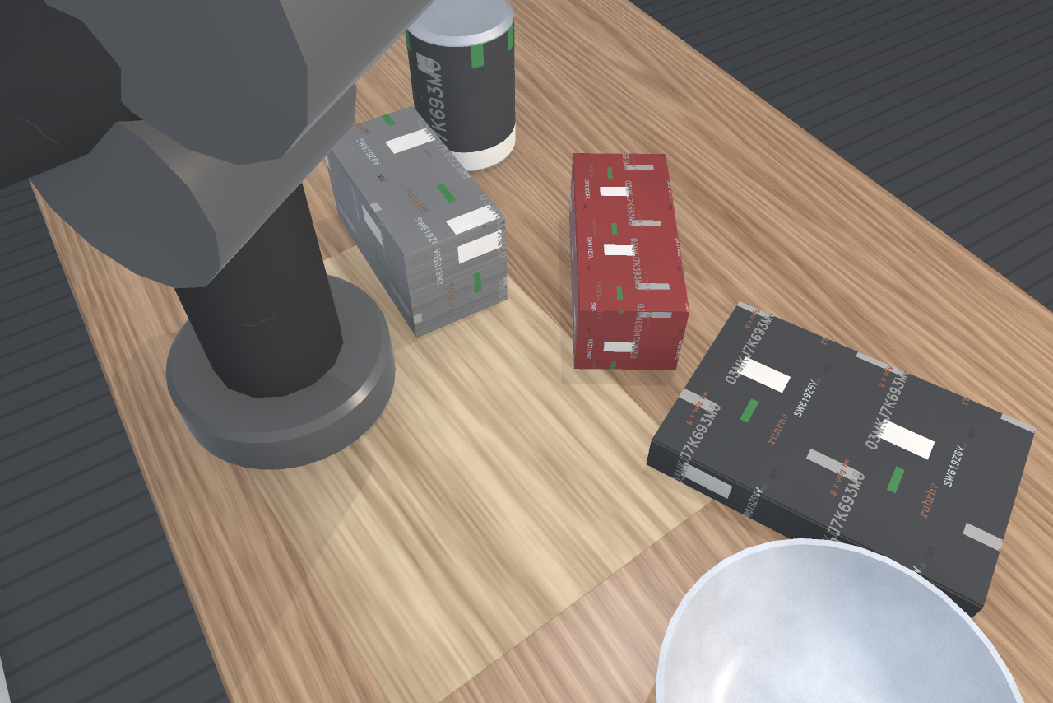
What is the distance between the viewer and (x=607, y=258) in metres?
0.485

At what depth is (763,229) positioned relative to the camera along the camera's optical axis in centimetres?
58.2

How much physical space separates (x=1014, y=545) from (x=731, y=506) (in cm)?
14.6

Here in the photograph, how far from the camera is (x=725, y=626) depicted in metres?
0.386

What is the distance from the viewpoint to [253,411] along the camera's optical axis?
44.1 centimetres

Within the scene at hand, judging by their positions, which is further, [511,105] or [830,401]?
[511,105]

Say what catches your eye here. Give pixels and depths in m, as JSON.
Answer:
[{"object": "box", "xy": [419, 220], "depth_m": 0.480}, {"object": "book", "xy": [846, 452], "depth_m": 0.437}]

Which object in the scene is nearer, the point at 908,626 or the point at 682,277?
the point at 908,626

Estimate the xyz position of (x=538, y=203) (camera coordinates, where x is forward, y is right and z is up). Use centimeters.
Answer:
(59.8, 0.9, 10.6)

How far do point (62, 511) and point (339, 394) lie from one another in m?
1.089

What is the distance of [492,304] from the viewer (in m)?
0.533

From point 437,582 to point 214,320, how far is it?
0.169 meters

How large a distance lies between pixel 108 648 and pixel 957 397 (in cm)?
116.3

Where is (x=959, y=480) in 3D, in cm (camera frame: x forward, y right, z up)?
(42.7, 22.3, -6.6)

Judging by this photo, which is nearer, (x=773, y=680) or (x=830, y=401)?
(x=773, y=680)

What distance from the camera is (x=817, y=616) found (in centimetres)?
39.4

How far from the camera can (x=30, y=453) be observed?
1372 mm

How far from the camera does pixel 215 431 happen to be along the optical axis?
43.5 cm
